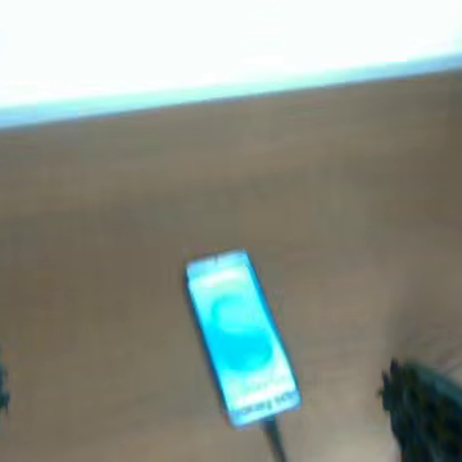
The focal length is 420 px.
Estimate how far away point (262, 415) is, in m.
0.413
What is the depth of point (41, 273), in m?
0.464
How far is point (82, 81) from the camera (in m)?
0.540
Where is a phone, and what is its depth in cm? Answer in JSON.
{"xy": [243, 342], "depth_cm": 43.8}
